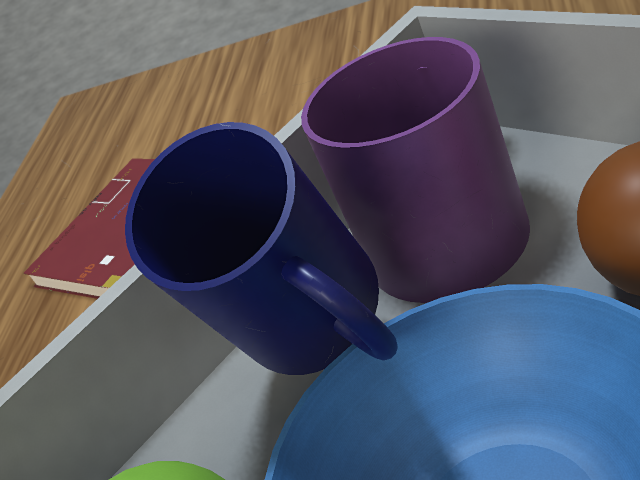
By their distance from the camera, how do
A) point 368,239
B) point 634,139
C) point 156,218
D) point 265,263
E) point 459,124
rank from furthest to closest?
1. point 634,139
2. point 368,239
3. point 459,124
4. point 156,218
5. point 265,263

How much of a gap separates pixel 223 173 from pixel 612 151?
0.721 ft

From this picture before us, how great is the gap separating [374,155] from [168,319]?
13.1cm

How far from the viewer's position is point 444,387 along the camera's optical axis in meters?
0.38

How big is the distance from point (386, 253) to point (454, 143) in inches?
2.64

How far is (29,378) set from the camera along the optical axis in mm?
394

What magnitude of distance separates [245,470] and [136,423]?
2.56 inches

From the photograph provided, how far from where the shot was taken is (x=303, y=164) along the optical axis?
0.48 meters

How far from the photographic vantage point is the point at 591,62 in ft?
1.50

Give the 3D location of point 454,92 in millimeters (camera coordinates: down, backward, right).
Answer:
(-73, -452, 66)

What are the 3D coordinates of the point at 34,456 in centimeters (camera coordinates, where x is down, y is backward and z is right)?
(9.5, -40.4, -12.6)

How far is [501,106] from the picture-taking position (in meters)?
0.52

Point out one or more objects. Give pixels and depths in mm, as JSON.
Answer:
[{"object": "mug", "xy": [424, 176], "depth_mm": 396}]

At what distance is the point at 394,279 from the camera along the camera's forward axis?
0.44 meters

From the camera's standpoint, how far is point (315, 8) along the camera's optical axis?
8.887 ft

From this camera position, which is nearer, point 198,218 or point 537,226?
point 198,218

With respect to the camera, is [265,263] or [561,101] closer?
[265,263]

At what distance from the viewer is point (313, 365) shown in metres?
0.39
